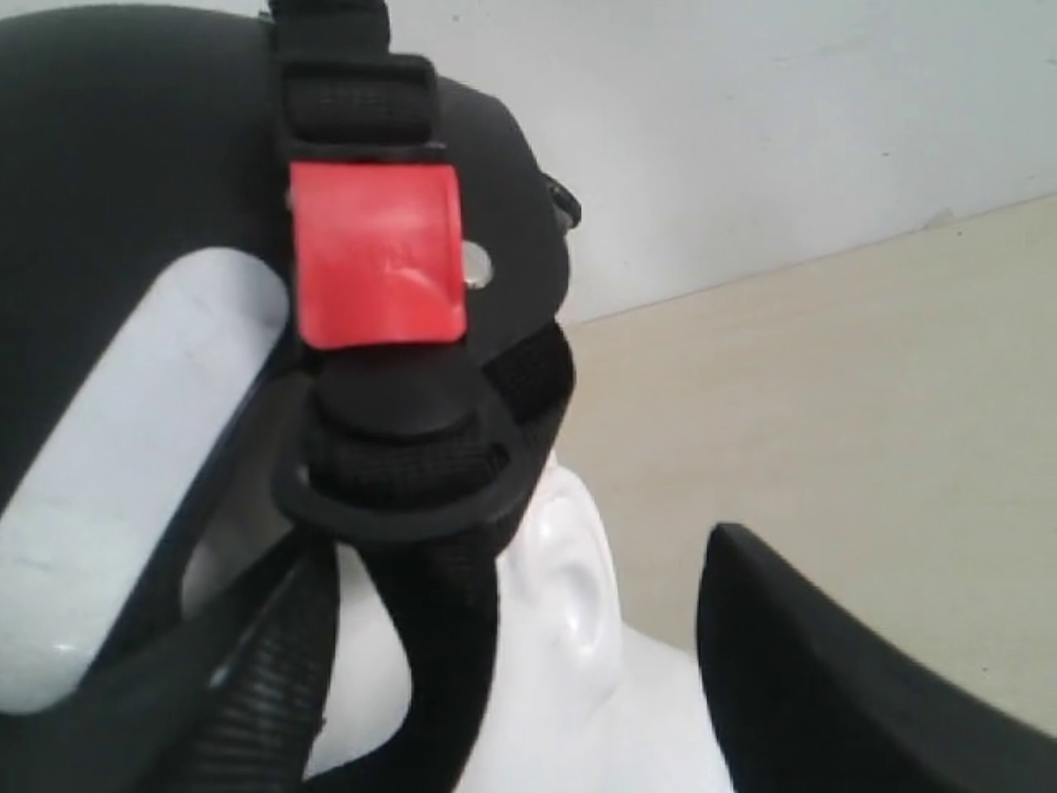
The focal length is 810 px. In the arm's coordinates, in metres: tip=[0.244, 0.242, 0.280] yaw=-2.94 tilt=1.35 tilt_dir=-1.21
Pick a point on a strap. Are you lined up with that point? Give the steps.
Strap: at (431, 610)
Spot straight below the gripper: (522, 577)
Offset right in the picture ≈ -0.005 m
Offset up in the picture ≈ -0.011 m
Picture right, in the arm's axes = (cos(yaw), sin(yaw)) = (cos(-2.94), sin(-2.94)) = (-0.980, -0.200)
Picture up, in the arm's axes = (-sin(yaw), cos(yaw)) = (0.200, -0.980)
Move = offset right × picture right + offset up × picture up = -0.005 × (-0.980, -0.200) + (-0.011) × (0.200, -0.980) = (0.003, 0.012) m
Goal = tip + move = (0.244, 0.242) + (0.003, 0.012) = (0.247, 0.254) m
Length of the move = √(0.003² + 0.012²) = 0.012 m
Lined up (within 0.02 m)? 0.012 < 0.02, so yes
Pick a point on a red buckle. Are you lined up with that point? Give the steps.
Red buckle: at (372, 246)
Spot straight below the gripper: (522, 577)
Offset right in the picture ≈ 0.012 m, ignoring height (the point only appears left of the landing spot because of the viewpoint)
Offset up in the picture ≈ 0.015 m
Picture right, in the arm's axes = (cos(yaw), sin(yaw)) = (cos(-2.94), sin(-2.94)) = (-0.980, -0.200)
Picture up, in the arm's axes = (-sin(yaw), cos(yaw)) = (0.200, -0.980)
Move = offset right × picture right + offset up × picture up = 0.012 × (-0.980, -0.200) + 0.015 × (0.200, -0.980) = (-0.009, -0.017) m
Goal = tip + move = (0.244, 0.242) + (-0.009, -0.017) = (0.235, 0.225) m
Length of the move = √((-0.009)² + (-0.017)²) = 0.019 m
Lined up (within 0.02 m)? 0.019 < 0.02, so yes
